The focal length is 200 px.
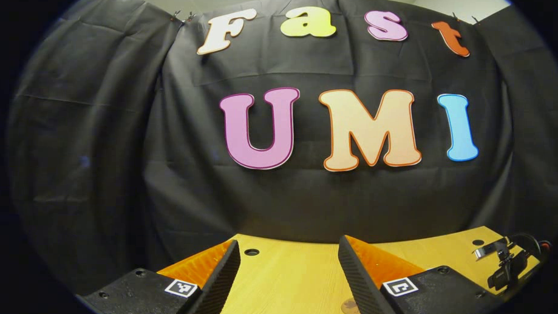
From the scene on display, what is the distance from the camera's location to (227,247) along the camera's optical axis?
11.9 cm

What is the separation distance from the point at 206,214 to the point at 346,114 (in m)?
0.645

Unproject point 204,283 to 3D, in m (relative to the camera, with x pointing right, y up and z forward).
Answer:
(-0.038, -0.071, 0.072)

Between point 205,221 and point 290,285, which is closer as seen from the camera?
point 290,285

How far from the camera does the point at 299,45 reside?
0.623 meters

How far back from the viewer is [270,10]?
0.681m

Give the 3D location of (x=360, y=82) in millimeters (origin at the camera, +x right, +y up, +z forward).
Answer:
(247, 262, 518)

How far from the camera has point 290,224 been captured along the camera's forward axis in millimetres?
602

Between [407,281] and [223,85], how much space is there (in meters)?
0.750

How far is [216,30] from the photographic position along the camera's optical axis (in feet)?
2.463

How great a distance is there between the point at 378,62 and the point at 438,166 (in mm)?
427

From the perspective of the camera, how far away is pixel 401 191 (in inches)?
19.28

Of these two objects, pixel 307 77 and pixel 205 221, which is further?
pixel 205 221

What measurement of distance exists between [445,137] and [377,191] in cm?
30.2

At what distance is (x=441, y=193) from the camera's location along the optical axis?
1.462 ft

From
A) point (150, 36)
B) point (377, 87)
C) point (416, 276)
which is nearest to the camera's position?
point (416, 276)

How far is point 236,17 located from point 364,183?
1.028 metres

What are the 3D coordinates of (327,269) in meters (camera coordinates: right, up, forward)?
(0.132, -0.364, 0.452)

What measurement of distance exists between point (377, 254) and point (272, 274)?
462 millimetres

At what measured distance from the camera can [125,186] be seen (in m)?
0.596

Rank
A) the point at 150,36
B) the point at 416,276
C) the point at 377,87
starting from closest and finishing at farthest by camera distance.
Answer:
the point at 416,276 < the point at 377,87 < the point at 150,36

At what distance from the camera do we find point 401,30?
531 mm
